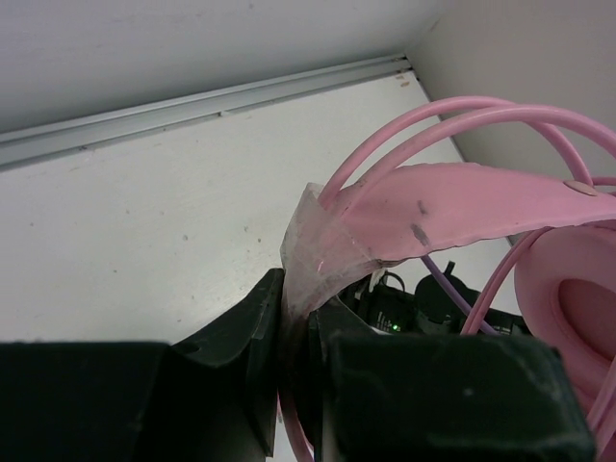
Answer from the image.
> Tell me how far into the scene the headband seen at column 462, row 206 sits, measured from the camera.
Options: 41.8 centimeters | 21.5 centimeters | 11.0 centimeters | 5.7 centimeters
11.0 centimeters
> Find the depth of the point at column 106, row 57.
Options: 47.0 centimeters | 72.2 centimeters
47.0 centimeters
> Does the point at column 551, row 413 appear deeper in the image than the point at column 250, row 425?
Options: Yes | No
No
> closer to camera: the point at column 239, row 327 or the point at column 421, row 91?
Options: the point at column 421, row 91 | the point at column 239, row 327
the point at column 239, row 327
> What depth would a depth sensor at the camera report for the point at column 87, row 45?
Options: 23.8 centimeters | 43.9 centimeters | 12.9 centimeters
43.9 centimeters
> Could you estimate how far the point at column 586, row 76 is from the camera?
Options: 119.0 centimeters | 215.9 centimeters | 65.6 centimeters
65.6 centimeters
